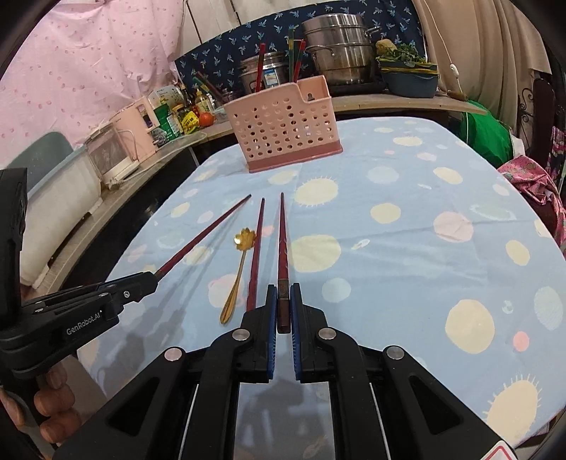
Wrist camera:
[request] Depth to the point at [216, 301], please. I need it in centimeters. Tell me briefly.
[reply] The point at [216, 301] lies at roughly 20.1 centimeters from the camera.
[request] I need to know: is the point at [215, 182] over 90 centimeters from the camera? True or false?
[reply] false
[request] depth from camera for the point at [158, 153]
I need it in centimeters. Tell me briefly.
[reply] Along the camera's viewing axis, the point at [158, 153] is 67.4 centimeters out.
